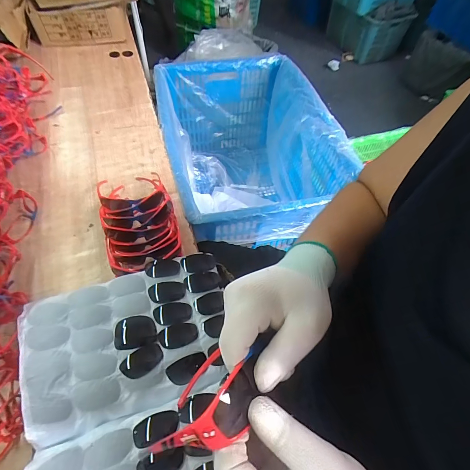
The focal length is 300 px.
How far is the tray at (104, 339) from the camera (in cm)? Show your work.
Opposite edges: (19, 380), (222, 312)
True span ~ 31.4 cm
Span in pixels = sqrt((222 - 19)**2 + (380 - 312)**2) = 214 px
Depth = focal length * true span / span in pixels = 300 * 31.4 / 214 = 44.0 cm
